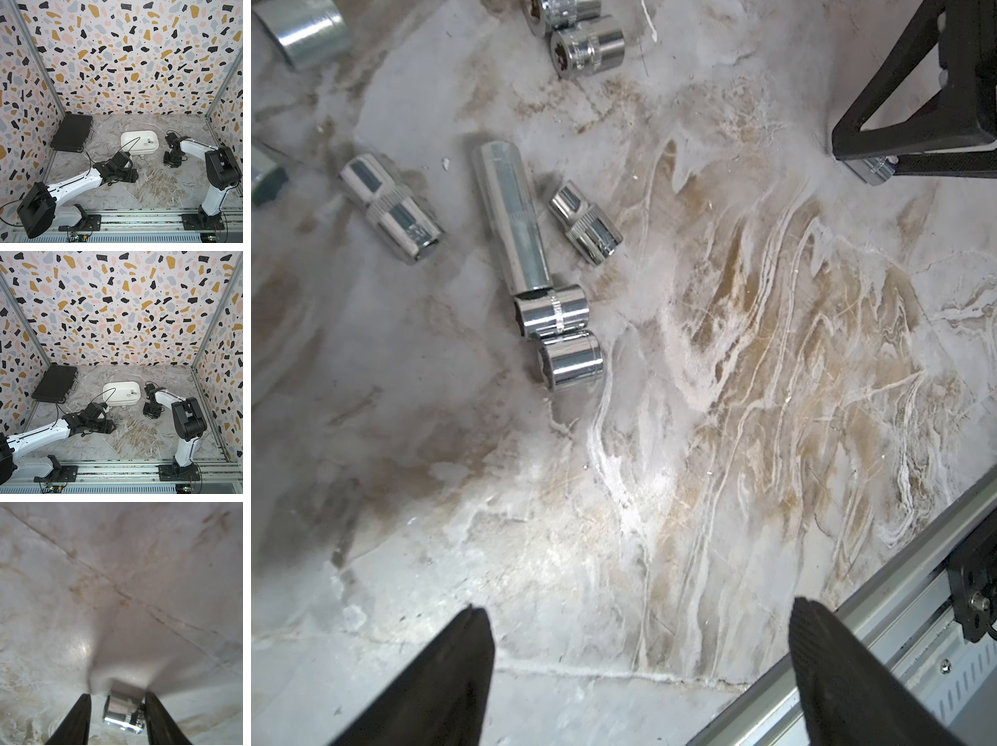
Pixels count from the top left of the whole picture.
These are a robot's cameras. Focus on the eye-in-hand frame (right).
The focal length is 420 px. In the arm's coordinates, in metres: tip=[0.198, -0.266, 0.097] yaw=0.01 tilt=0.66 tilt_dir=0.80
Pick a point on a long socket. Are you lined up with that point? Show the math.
Long socket: at (512, 216)
Going straight down, the gripper lands at: (543, 518)
Error right in the picture ~ -0.015 m
Error up in the picture ~ 0.105 m
Picture right, in the arm's axes = (cos(yaw), sin(yaw)) = (cos(0.01), sin(0.01)) = (1.000, 0.010)
Picture up, in the arm's axes = (-sin(yaw), cos(yaw)) = (-0.010, 1.000)
Move = error right * picture right + error up * picture up = -0.015 * (1.000, 0.010) + 0.105 * (-0.010, 1.000) = (-0.016, 0.105) m
Goal = tip + move = (0.198, -0.266) + (-0.016, 0.105) = (0.182, -0.161) m
Distance to move = sqrt((-0.016)**2 + 0.105**2) = 0.106 m
Lined up (within 0.02 m)? 0.106 >= 0.02, so no
